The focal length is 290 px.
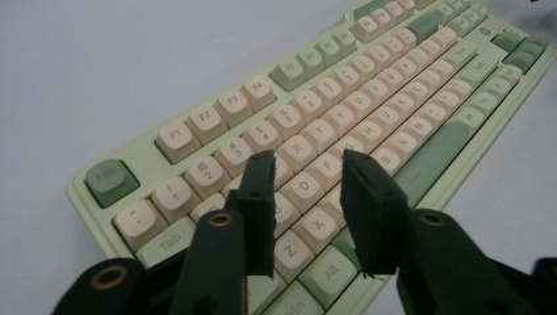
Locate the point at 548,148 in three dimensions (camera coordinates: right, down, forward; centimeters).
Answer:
(20.4, -0.6, 21.3)

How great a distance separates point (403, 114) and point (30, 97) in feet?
0.87

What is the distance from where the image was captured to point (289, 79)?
0.601ft

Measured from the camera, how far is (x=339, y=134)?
173 mm

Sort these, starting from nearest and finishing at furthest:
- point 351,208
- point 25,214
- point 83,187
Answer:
point 351,208 < point 83,187 < point 25,214

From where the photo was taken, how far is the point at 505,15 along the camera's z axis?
12.66 inches

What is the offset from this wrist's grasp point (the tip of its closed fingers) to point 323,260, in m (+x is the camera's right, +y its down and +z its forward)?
(0.010, 0.040, 0.017)

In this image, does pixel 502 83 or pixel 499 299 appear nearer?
pixel 499 299

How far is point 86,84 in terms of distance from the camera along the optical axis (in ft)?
0.71

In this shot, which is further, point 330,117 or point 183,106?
point 183,106

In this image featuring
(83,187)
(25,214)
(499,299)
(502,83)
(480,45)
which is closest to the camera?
(499,299)

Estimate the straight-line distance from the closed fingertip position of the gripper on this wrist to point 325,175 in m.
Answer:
0.04

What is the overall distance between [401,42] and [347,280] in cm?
18.2

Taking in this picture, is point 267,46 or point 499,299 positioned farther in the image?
point 267,46

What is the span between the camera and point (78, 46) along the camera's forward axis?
0.794 feet

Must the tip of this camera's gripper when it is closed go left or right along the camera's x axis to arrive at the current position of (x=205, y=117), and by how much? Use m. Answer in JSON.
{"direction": "left", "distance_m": 0.051}

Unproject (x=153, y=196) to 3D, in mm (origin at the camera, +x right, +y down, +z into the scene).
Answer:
(-60, 19, 137)

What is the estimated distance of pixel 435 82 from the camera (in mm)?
201

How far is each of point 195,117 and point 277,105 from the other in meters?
0.05

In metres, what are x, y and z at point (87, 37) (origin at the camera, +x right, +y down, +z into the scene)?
(-0.168, -0.106, 0.249)

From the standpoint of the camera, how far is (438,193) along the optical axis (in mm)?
159

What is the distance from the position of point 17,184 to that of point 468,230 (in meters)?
0.27

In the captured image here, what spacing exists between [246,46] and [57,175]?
17.6cm

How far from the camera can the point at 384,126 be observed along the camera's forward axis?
17.6 centimetres

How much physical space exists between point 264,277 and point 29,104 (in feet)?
0.70

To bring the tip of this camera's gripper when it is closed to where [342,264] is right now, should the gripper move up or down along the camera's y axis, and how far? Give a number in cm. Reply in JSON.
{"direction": "down", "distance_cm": 4.2}

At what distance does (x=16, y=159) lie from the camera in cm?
17.9
